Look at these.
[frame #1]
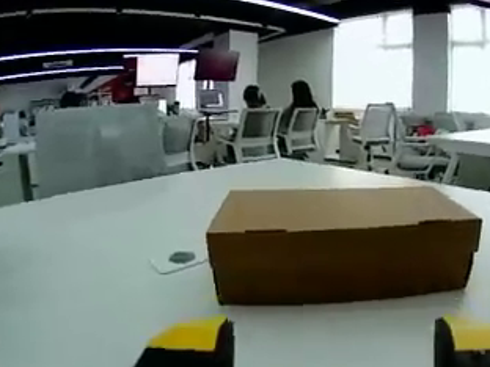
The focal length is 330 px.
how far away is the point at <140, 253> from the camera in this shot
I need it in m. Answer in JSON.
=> {"answer_m": 0.50}
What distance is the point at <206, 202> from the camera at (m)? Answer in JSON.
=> {"answer_m": 0.74}
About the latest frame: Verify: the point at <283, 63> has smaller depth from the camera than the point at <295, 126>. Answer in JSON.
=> {"answer": false}
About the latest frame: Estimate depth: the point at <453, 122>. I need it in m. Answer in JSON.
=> {"answer_m": 3.66}
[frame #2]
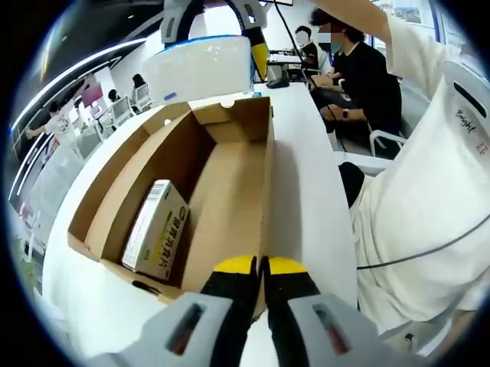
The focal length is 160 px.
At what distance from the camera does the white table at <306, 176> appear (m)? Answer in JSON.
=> {"answer_m": 0.25}
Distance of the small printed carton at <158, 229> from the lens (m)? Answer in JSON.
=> {"answer_m": 0.16}
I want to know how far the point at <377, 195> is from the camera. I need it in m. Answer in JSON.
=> {"answer_m": 0.25}
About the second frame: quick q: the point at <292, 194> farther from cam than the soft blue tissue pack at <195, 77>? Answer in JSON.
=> {"answer": true}
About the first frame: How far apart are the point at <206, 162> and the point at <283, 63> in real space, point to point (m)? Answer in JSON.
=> {"answer_m": 4.04}
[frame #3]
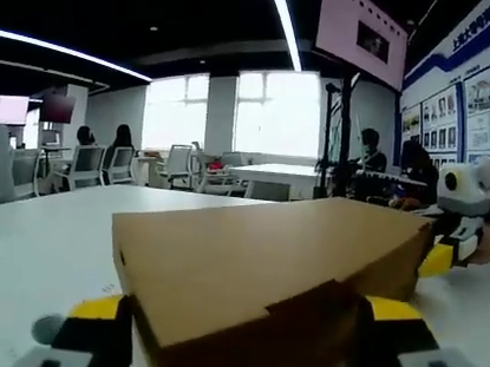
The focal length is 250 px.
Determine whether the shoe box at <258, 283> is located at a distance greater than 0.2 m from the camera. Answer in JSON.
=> {"answer": false}
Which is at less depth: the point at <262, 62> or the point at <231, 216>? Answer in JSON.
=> {"answer": "point at <231, 216>"}
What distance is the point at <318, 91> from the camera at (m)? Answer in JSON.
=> {"answer_m": 4.64}
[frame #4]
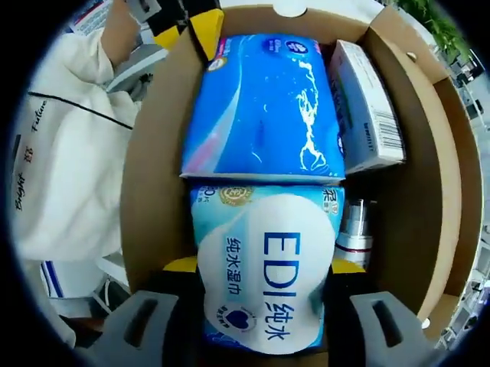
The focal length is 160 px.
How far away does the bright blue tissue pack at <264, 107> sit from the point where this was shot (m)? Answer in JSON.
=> {"answer_m": 0.08}
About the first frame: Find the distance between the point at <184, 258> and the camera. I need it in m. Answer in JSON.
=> {"answer_m": 0.48}
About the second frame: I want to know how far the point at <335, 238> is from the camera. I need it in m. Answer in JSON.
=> {"answer_m": 0.18}
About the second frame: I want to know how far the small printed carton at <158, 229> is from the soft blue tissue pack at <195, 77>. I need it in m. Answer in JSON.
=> {"answer_m": 0.16}
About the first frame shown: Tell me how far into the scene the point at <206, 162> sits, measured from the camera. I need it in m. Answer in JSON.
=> {"answer_m": 3.57}
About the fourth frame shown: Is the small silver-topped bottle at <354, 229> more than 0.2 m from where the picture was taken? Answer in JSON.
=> {"answer": false}
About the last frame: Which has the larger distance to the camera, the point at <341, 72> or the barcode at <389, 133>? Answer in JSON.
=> {"answer": "point at <341, 72>"}
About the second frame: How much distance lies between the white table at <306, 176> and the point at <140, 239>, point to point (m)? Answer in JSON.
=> {"answer_m": 0.24}
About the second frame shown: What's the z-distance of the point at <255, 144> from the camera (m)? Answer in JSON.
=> {"answer_m": 0.31}
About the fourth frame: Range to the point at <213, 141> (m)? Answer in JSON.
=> {"answer_m": 0.08}
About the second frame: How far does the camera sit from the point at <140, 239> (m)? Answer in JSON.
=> {"answer_m": 0.13}
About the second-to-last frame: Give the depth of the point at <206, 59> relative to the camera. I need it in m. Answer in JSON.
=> {"answer_m": 4.69}
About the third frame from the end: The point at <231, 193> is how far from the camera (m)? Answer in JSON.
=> {"answer_m": 0.24}
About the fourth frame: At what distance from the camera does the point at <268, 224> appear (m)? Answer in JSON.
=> {"answer_m": 0.07}
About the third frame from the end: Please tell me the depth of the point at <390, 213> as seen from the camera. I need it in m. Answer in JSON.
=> {"answer_m": 0.19}
